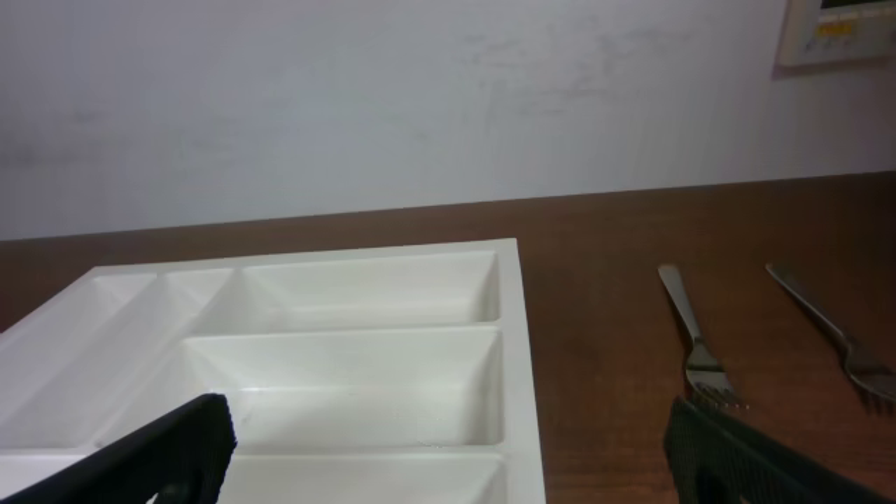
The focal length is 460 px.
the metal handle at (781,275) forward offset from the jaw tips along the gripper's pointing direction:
28 cm
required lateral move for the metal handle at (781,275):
right
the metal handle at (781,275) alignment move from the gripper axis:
right by 30 cm, down by 11 cm
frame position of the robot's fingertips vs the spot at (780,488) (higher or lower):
higher
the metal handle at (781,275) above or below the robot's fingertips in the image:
above
